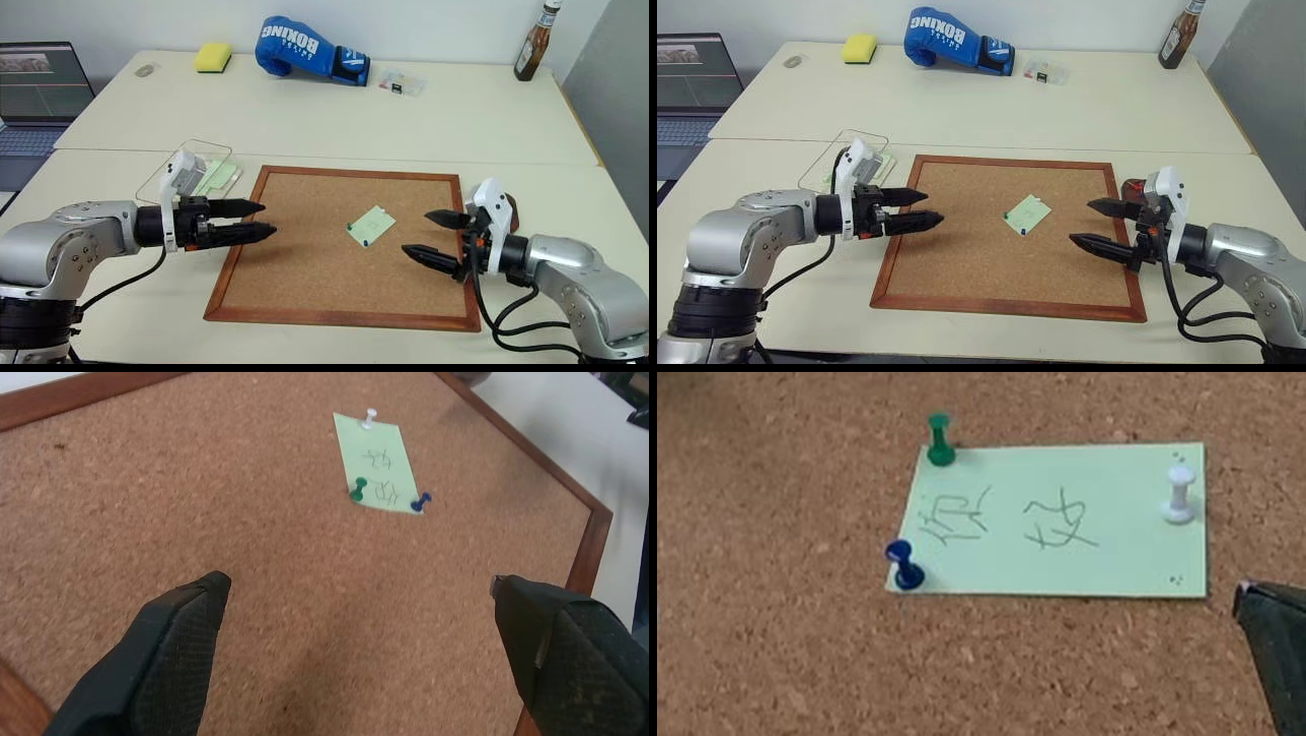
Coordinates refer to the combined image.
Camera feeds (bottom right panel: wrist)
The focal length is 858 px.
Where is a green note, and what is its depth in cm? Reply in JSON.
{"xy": [1059, 520], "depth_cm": 21.9}
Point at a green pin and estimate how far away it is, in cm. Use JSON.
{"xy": [936, 434], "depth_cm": 23.8}
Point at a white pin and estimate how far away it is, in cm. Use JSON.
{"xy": [1180, 489], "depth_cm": 20.5}
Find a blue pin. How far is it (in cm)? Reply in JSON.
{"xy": [905, 570], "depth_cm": 21.5}
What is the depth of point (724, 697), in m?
0.209
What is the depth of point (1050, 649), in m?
0.196
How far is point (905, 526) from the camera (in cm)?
23.1
